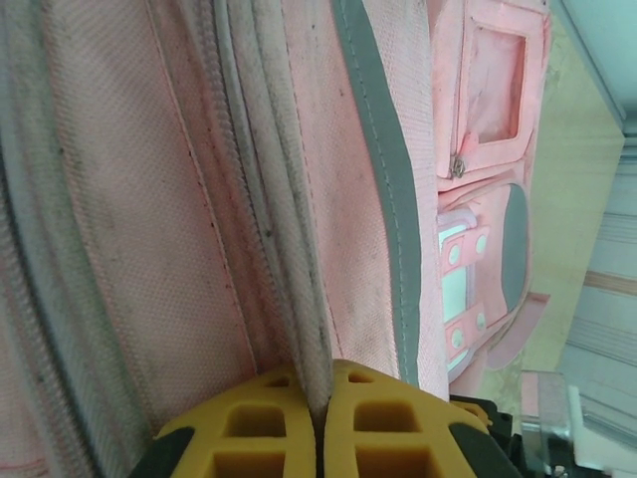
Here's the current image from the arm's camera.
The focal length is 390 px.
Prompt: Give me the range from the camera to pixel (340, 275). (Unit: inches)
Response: 4.2 inches

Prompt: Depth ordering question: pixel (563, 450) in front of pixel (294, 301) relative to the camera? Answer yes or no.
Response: no

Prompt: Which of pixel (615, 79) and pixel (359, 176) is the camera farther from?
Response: pixel (615, 79)

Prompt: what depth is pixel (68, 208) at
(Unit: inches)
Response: 2.5 inches

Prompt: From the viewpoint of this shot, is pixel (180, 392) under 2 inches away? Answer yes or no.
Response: no

